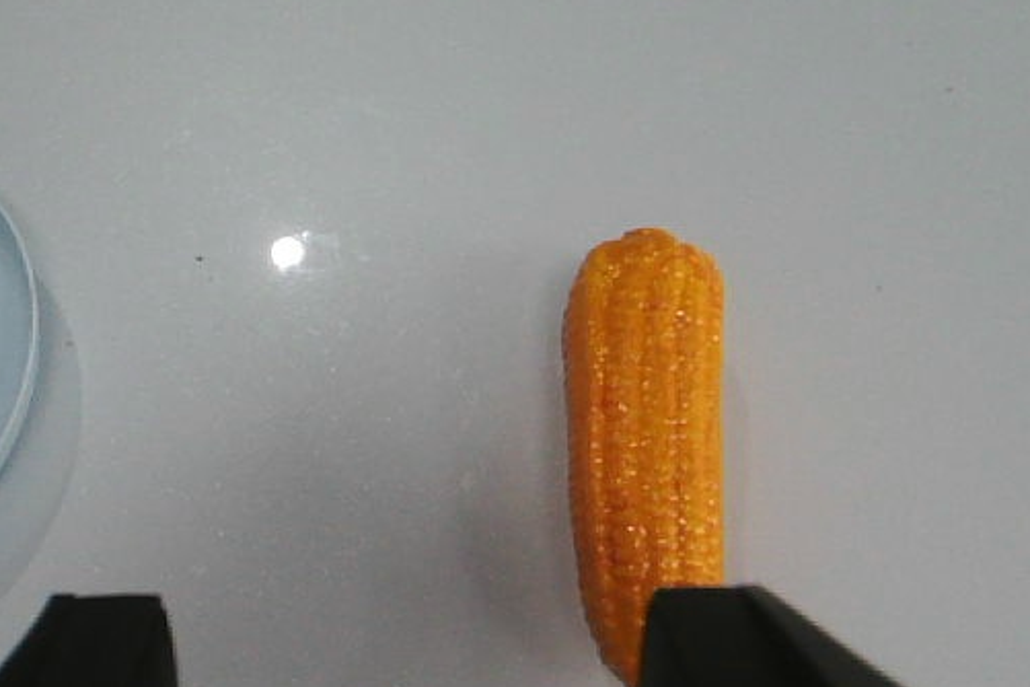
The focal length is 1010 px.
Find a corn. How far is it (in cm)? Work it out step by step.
Position in the image: (644, 315)
Opposite edges: (570, 458), (722, 458)
Size in the image = 722 - 570 = 152 px
Real size ≈ 4.1 cm
Distance = focal length · real size / size in the image = 1010 · 4.1 / 152 = 27.2 cm
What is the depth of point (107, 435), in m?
0.342
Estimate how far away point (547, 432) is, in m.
0.325
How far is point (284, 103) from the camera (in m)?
0.388
